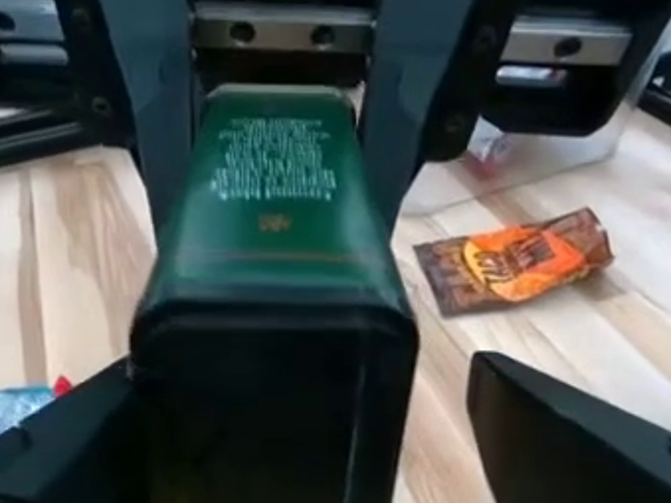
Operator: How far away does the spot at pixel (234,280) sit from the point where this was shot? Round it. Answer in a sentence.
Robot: In this image, the depth of the spot at pixel (234,280) is roughly 7 cm.
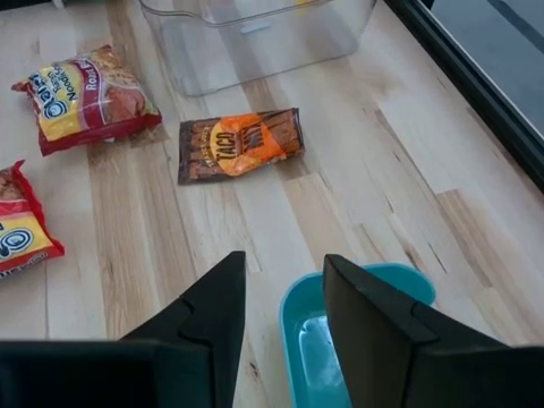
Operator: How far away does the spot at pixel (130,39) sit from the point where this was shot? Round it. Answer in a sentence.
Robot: In this image, the depth of the spot at pixel (130,39) is roughly 45 cm.
